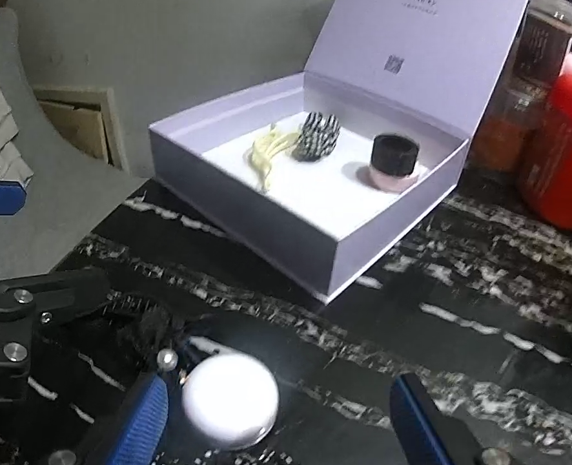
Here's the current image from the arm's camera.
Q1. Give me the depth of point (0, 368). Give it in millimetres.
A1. 79 millimetres

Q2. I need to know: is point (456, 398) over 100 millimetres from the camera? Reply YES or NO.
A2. YES

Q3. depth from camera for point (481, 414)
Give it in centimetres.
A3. 21.1 centimetres

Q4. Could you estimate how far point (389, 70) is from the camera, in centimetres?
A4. 40.6 centimetres

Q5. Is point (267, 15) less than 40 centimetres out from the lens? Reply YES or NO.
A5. NO

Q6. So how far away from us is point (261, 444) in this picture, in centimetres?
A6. 19.7 centimetres

